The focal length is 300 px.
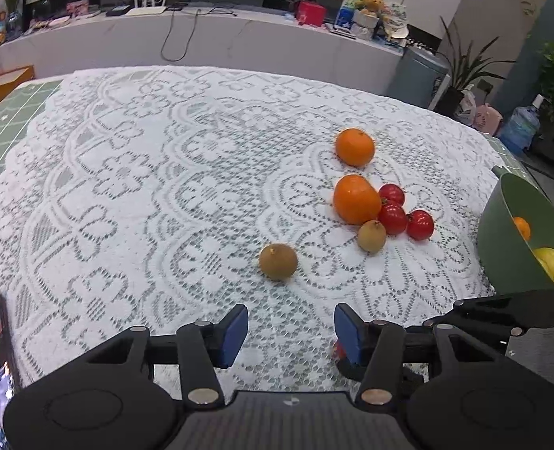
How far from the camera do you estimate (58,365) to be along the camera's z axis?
0.141m

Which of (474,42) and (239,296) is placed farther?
(474,42)

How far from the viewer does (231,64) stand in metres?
1.345

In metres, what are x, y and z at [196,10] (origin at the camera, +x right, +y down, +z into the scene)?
(-0.418, -1.084, 1.156)

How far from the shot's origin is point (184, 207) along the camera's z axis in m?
0.246

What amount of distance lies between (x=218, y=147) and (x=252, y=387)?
0.239 meters

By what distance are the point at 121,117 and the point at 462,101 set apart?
209.7 centimetres

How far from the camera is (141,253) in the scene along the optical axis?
0.691ft

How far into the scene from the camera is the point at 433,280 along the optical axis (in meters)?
0.253

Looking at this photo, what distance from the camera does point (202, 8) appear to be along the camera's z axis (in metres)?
1.193

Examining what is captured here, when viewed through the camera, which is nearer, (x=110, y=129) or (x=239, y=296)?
(x=239, y=296)

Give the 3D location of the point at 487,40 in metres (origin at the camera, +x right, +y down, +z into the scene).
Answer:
(1.459, -1.343, 1.373)

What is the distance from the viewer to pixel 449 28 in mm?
1371

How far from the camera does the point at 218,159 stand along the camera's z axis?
0.296 m

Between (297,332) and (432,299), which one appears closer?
(297,332)

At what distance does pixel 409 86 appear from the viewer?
131.8cm

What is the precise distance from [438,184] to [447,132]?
0.226m

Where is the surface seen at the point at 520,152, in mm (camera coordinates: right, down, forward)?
(2002, -643, 1775)

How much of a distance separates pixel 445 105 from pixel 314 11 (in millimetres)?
1066

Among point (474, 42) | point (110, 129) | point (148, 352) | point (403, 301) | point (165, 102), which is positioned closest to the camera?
point (148, 352)

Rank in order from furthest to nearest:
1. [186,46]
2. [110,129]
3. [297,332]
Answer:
[186,46] > [110,129] > [297,332]

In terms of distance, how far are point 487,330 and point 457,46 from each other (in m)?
2.099

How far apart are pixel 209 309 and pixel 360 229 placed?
14.4cm
